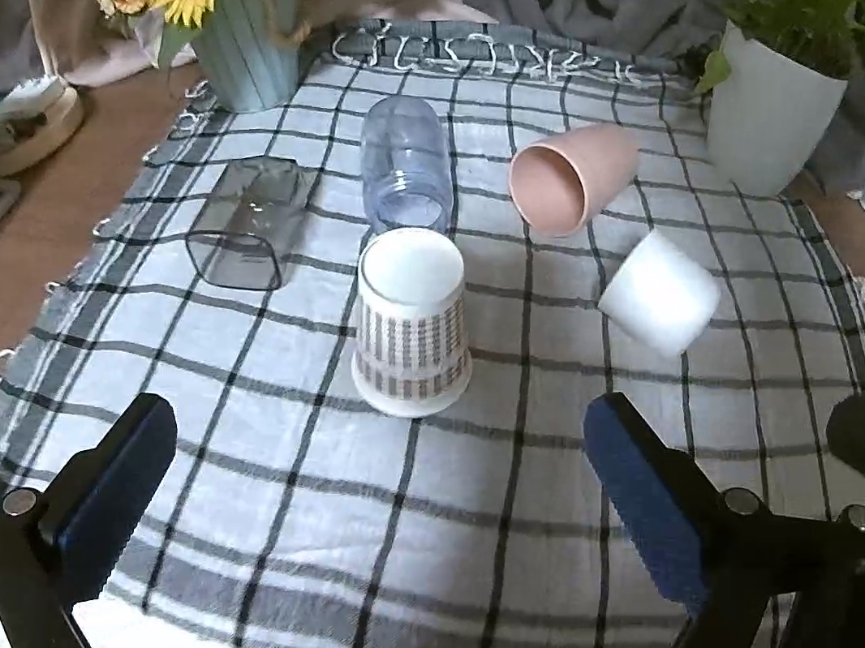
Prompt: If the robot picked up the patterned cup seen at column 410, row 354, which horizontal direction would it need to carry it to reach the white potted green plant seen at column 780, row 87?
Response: right

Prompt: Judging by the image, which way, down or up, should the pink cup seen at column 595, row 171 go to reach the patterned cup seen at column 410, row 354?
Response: down

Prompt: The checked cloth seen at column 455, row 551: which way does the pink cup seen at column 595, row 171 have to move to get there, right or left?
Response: left

